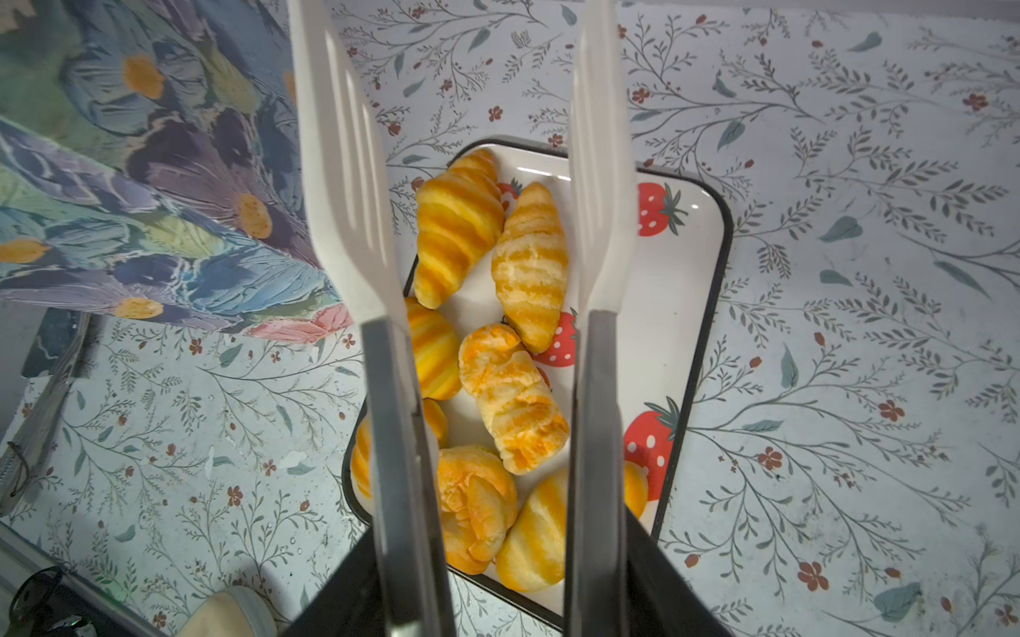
- What's the grasp width for the croissant @ x=462, y=215?
- 7.3 cm.
- What is the direct line distance between the croissant @ x=462, y=215 and the strawberry-print tray @ x=685, y=224?
- 19.6 cm.
- Looking at this picture, how long is the croissant @ x=462, y=215?
- 11.5 cm.
